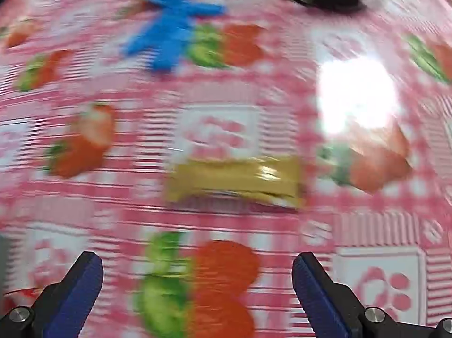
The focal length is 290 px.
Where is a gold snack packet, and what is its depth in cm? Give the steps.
Pixel: (260, 179)
Edge pixels: (166, 182), (301, 182)
Span in pixels = 301 − 166 = 135 px
Physical span ≈ 9.6 cm
Depth = focal length × physical span ÷ span in pixels = 290 × 9.6 ÷ 135 = 20.6 cm
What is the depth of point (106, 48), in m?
0.323
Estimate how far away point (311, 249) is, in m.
0.178
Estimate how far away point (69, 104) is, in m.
0.290
